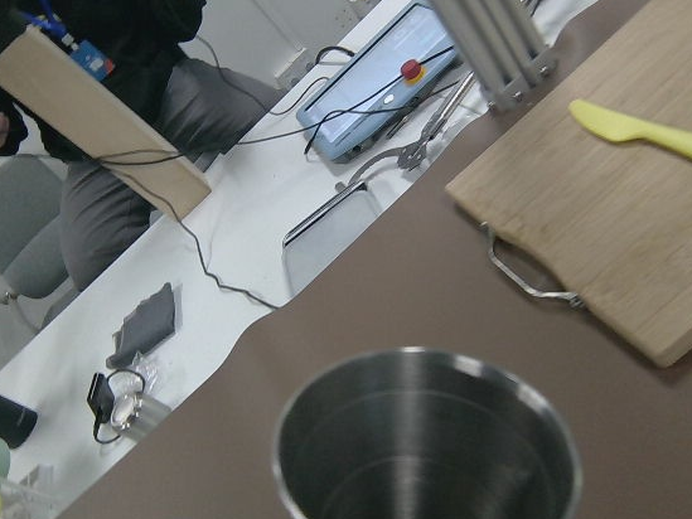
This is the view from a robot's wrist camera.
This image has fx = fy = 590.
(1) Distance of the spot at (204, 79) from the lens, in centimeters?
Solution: 131.6 cm
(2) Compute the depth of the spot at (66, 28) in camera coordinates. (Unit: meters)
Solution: 1.296 m
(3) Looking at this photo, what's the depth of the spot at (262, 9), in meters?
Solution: 2.237 m
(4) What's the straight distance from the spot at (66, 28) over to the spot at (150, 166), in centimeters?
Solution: 49.9 cm
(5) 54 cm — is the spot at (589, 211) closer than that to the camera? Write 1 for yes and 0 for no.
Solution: 1
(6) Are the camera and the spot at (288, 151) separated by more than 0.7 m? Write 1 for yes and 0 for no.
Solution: 1
